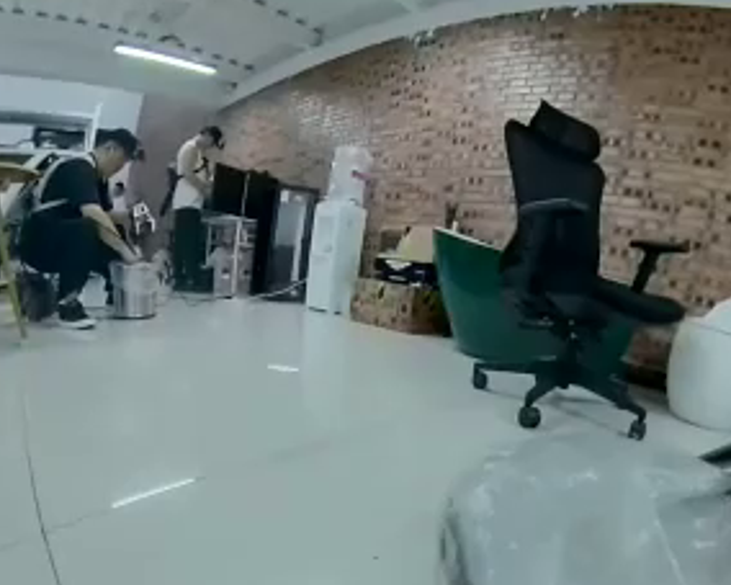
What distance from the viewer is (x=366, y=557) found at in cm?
45.3

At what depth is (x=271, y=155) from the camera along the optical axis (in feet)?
15.46

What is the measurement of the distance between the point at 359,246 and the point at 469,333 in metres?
1.52

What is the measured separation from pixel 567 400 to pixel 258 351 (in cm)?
126.3

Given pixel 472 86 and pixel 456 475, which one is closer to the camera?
pixel 456 475

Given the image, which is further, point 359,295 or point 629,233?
point 359,295

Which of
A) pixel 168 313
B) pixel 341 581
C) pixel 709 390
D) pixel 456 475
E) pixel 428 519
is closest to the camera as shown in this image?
pixel 341 581

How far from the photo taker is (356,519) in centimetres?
54.8

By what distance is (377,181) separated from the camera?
3.44m

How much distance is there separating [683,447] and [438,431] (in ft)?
2.63

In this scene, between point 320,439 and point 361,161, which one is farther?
point 361,161

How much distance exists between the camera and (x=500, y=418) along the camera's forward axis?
104.3 centimetres

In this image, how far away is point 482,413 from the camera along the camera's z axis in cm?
107.9

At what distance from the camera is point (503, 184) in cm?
258.7

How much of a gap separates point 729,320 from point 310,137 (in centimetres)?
395.6

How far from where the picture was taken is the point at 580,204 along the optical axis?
3.060ft

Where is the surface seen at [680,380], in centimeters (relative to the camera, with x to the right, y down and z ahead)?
(121.9, 27.2, 117.6)

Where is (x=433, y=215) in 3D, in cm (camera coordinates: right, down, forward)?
(47.6, -57.7, 299.0)

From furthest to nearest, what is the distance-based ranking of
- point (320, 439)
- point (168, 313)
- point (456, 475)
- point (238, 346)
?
point (168, 313) → point (238, 346) → point (320, 439) → point (456, 475)

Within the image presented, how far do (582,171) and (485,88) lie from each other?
1.62 meters

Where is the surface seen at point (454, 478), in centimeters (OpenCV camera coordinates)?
(15.5, 35.1, 68.3)

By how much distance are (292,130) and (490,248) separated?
3295 millimetres

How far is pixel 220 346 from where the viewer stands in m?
1.75
